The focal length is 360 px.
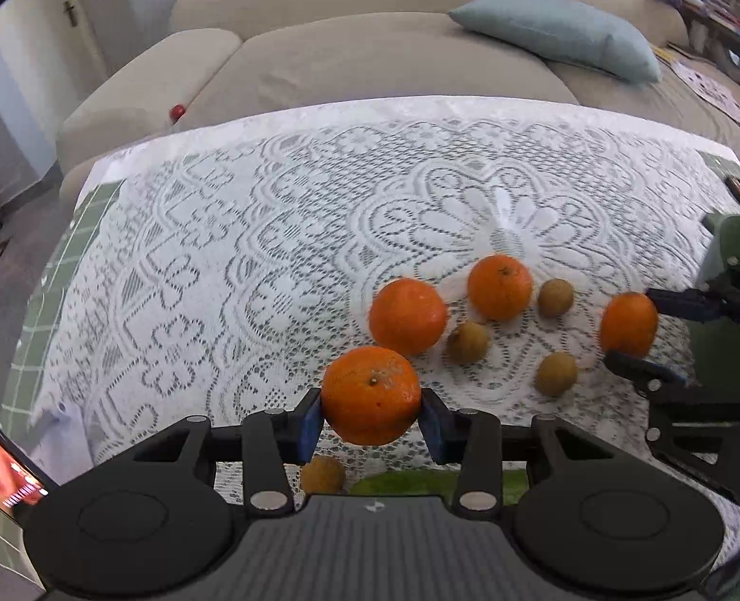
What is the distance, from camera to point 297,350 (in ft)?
0.780

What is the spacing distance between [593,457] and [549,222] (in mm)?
261

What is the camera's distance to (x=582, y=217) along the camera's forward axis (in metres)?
0.286

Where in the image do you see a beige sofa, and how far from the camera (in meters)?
[372,65], 0.499 meters

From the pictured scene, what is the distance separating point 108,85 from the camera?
53.0 centimetres

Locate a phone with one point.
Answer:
(15, 476)

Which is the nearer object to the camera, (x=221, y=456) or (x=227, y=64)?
(x=221, y=456)

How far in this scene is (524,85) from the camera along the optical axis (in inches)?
18.18

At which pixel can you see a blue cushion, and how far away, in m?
(558, 34), 0.476 m

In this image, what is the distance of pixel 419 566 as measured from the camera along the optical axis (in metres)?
0.041

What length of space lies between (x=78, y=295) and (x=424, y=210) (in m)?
0.370

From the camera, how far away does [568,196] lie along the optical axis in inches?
11.92

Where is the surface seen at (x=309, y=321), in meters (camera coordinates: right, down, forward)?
(-0.043, 0.015, 0.249)

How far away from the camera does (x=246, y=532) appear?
0.049 m

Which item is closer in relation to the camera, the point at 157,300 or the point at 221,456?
the point at 221,456

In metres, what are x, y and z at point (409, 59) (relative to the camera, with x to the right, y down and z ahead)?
(0.065, -0.413, 0.506)

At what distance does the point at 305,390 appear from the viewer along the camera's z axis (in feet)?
0.727

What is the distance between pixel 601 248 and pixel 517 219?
82 millimetres

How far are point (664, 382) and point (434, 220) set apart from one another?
217 millimetres

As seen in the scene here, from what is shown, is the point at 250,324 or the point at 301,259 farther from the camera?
the point at 301,259
